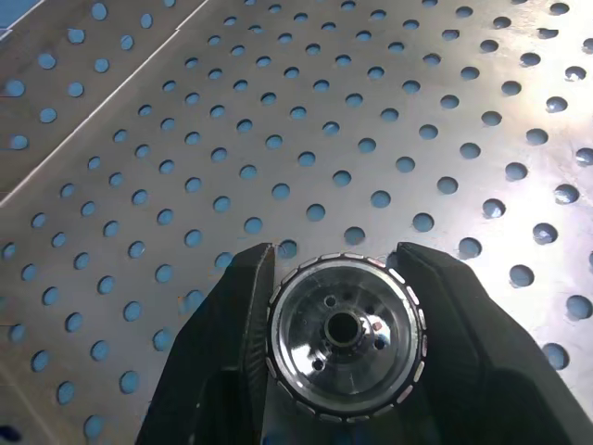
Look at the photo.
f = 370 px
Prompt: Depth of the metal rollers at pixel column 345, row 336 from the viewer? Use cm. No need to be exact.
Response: 8

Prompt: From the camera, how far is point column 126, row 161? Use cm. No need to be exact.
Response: 14

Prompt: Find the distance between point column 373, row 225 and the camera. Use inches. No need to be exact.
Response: 4

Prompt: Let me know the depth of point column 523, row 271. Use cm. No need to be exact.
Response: 10

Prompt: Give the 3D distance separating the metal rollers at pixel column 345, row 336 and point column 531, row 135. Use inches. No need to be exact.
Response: 4

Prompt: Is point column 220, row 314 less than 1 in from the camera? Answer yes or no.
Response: no

